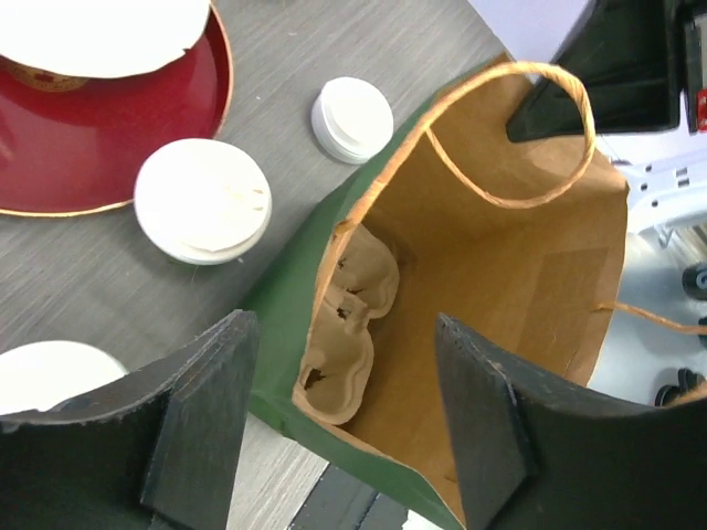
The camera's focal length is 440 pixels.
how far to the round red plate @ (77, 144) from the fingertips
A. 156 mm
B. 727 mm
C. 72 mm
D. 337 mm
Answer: D. 337 mm
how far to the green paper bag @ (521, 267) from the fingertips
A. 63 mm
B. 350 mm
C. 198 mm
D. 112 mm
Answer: C. 198 mm
